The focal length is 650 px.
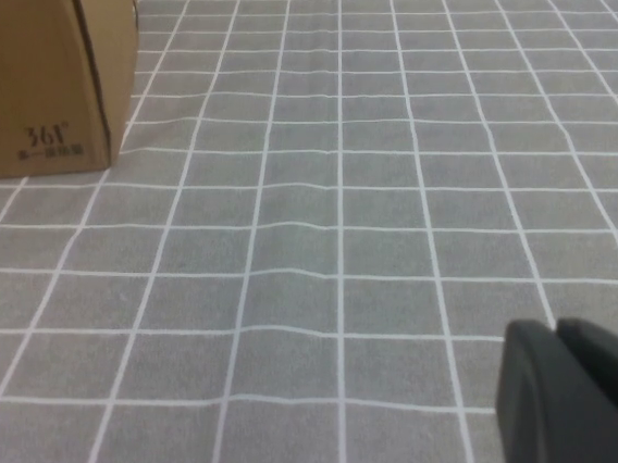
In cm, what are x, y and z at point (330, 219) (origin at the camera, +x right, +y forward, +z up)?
(1.2, 37.4, 0.7)

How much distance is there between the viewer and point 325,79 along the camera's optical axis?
1.663ft

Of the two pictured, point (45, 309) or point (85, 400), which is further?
point (45, 309)

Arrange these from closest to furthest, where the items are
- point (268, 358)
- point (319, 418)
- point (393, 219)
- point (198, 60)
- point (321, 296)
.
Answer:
point (319, 418) → point (268, 358) → point (321, 296) → point (393, 219) → point (198, 60)

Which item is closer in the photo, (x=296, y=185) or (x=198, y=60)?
(x=296, y=185)

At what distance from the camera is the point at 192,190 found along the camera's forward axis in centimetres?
39.7

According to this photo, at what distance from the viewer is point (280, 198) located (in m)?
0.390

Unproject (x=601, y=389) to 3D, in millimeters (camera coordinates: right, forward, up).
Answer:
(37, 84, -20)

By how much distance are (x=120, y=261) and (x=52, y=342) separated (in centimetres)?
6.0

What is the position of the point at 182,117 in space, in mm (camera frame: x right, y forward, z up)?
(-90, 465, 81)

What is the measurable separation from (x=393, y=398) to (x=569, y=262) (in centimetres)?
13.2

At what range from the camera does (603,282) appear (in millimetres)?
333

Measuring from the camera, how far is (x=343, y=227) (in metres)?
0.368

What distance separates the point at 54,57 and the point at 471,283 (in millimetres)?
253

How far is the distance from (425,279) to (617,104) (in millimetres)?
236

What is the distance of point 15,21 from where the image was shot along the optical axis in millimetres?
342

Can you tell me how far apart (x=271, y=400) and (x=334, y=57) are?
33.9 centimetres

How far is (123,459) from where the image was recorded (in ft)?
0.839

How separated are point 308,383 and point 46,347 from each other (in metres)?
0.123

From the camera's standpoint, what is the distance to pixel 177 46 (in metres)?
0.556

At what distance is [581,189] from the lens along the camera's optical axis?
1.293ft

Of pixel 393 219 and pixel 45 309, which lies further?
pixel 393 219

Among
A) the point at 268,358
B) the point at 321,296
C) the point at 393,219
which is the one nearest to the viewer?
the point at 268,358
